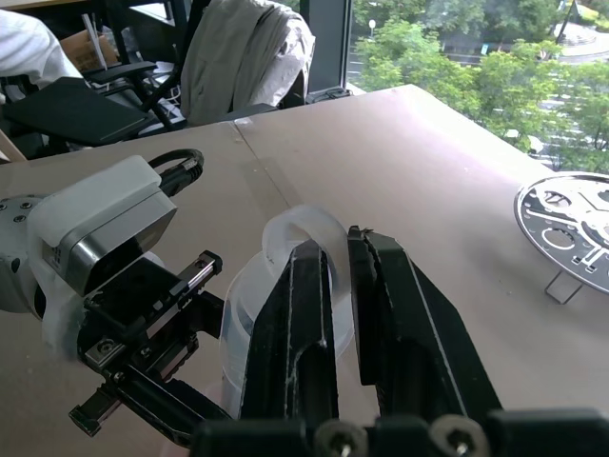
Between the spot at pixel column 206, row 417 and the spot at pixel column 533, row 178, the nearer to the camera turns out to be the spot at pixel column 206, row 417.
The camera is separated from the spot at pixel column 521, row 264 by 44 centimeters.
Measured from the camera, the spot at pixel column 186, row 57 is 108 centimeters away.
